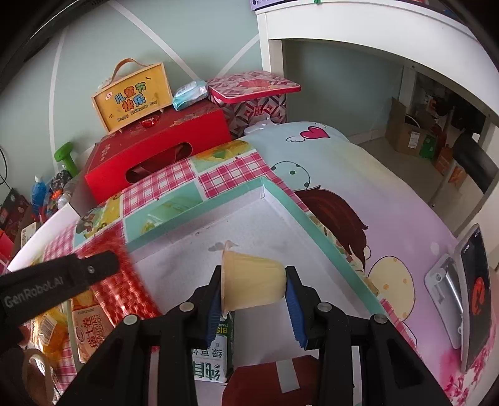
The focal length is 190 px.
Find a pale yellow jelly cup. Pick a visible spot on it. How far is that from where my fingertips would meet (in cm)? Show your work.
Where the fingertips would meet: pixel (254, 273), depth ~ 12.9 cm
Pale yellow jelly cup: pixel (252, 284), depth ~ 10.6 cm
Ahead = object depth - fingertip depth = 10.6 - 12.9 = -2.3 cm
Right of the fingertips ~ -0.1 cm
Down from the fingertips ~ 0.1 cm
Distance = sqrt(ahead**2 + right**2 + down**2) = sqrt((-2.3)**2 + (-0.1)**2 + 0.1**2) = 2.3 cm
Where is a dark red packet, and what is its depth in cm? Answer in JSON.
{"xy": [280, 384], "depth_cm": 6.1}
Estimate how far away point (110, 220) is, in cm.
23.0
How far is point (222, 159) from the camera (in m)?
0.27
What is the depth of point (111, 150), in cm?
32.4
